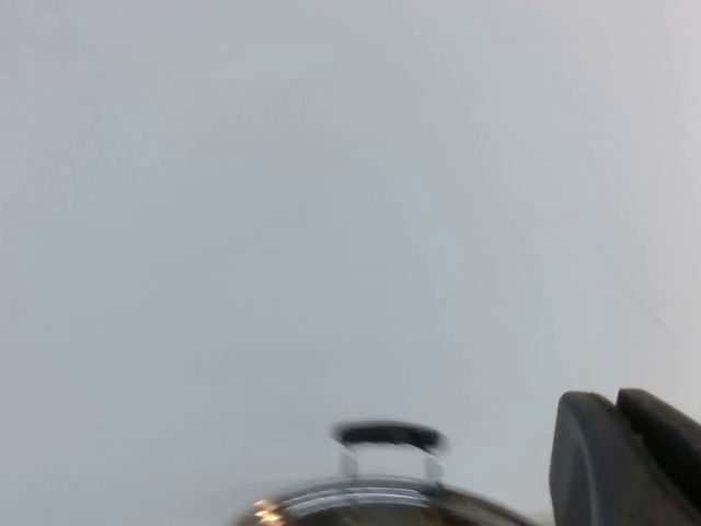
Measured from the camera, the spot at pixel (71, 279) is 52.4 cm away.
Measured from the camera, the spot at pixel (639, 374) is 67.0 cm away.
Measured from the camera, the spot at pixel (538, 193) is 59.0 cm away.
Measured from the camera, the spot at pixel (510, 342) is 62.8 cm away.
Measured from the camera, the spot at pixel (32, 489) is 55.6 cm away.
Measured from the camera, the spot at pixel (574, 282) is 62.6 cm away.
